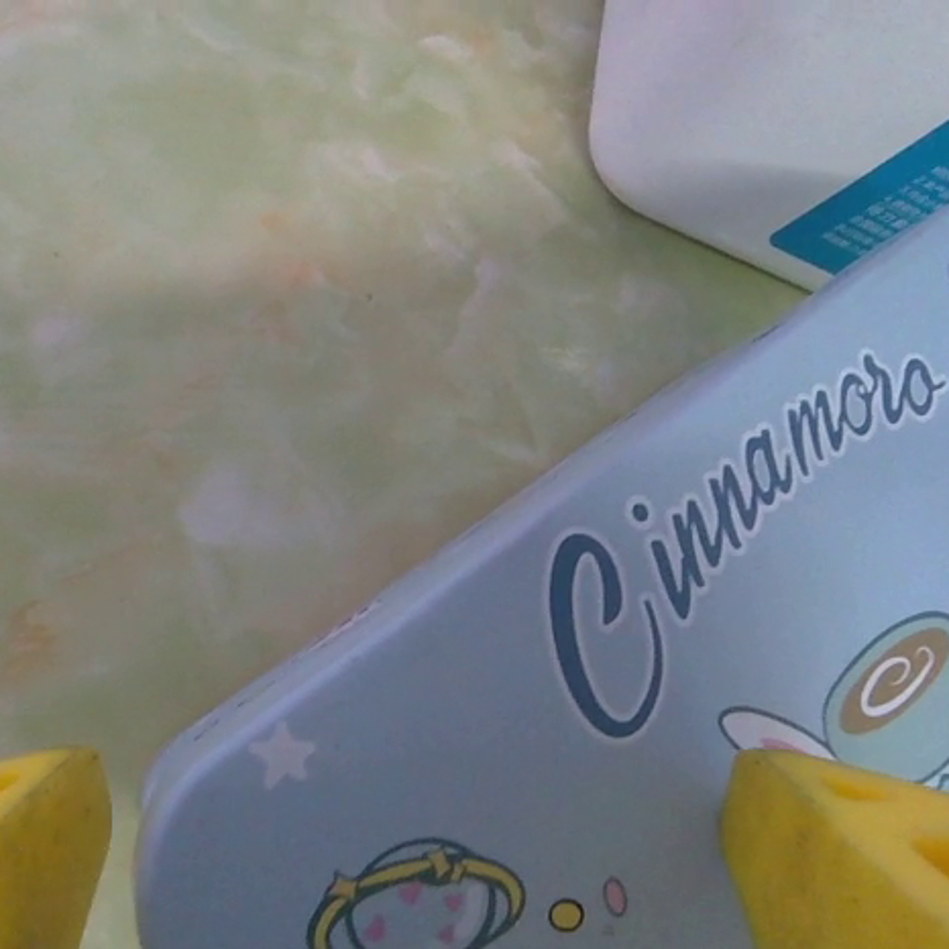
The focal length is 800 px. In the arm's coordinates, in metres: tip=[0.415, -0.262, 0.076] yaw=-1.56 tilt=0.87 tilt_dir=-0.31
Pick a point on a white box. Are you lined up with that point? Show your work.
White box: at (772, 125)
Spot straight below the gripper: (414, 738)
Gap right in the image ≈ 0.084 m
Gap up in the image ≈ 0.126 m
Image right, in the arm's axes = (cos(yaw), sin(yaw)) = (cos(-1.56), sin(-1.56)) = (0.011, -1.000)
Image up, in the arm's axes = (-sin(yaw), cos(yaw)) = (1.000, 0.011)
Move = gap right × image right + gap up × image up = 0.084 × (0.011, -1.000) + 0.126 × (1.000, 0.011) = (0.127, -0.083) m
New position = tip + move = (0.415, -0.262) + (0.127, -0.083) = (0.542, -0.345) m
Length of the move = √(0.127² + (-0.083)²) = 0.152 m
Lined up (within 0.02 m)? 0.152 ≥ 0.02, so no
